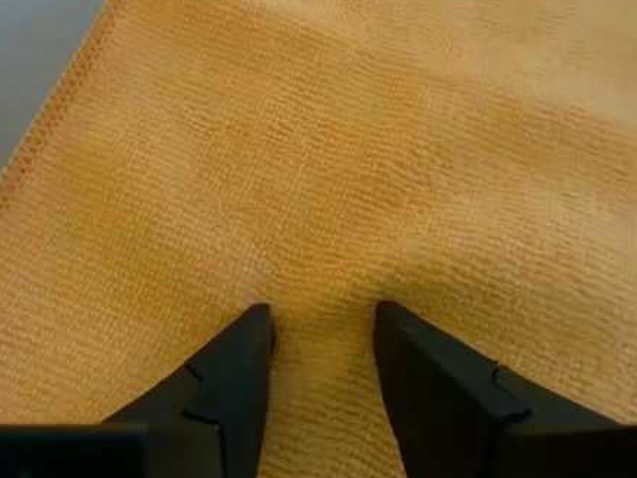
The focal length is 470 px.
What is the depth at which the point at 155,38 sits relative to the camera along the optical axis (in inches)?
4.94

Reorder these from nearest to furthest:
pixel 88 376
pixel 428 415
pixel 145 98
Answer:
pixel 428 415, pixel 88 376, pixel 145 98

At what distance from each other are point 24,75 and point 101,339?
7.2 centimetres

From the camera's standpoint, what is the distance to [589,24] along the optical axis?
0.136m

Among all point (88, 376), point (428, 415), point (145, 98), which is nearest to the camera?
point (428, 415)

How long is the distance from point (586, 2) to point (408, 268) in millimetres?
94

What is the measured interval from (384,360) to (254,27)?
9.3cm

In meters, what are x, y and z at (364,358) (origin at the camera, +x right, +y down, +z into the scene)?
(0.010, 0.026, 0.105)

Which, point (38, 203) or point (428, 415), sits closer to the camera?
point (428, 415)

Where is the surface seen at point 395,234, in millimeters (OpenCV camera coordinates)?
(17, -1, 111)

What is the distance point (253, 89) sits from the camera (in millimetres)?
122

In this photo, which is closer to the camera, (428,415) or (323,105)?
(428,415)

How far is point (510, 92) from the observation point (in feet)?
0.410

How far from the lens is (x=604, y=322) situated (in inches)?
4.23

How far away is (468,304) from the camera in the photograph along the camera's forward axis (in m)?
0.108

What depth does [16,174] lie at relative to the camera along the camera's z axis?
10.8 cm

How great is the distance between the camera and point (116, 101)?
11.8cm

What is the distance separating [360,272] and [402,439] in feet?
0.117

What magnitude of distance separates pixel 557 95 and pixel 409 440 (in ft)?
0.308

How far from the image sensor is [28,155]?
11.0 cm

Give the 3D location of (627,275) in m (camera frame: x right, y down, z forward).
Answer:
(0.067, 0.008, 0.110)

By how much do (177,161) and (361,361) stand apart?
0.211 ft
